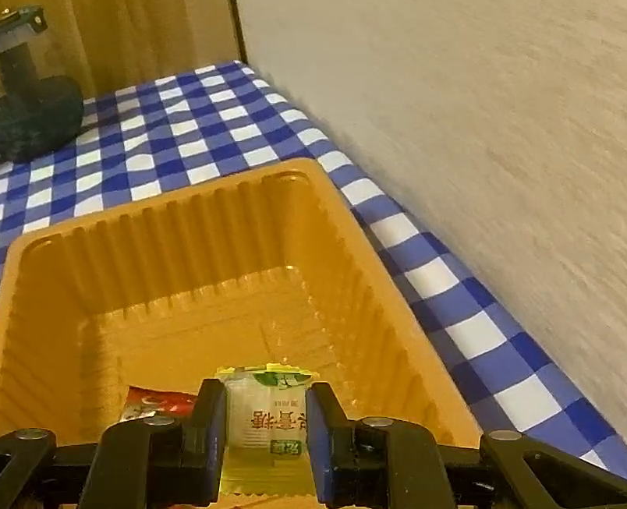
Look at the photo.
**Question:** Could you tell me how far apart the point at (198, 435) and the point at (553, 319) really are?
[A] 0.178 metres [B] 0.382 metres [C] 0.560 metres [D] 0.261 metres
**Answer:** D

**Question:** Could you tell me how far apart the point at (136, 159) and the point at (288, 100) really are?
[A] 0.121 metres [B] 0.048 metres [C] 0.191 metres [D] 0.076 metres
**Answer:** C

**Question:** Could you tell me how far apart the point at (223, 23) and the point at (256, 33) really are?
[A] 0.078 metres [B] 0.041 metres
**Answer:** A

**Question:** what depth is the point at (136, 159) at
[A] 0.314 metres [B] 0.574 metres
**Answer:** B

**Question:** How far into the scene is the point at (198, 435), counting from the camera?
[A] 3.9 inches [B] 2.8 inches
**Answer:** A

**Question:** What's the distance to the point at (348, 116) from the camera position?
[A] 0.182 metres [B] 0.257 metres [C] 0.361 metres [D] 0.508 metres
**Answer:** D

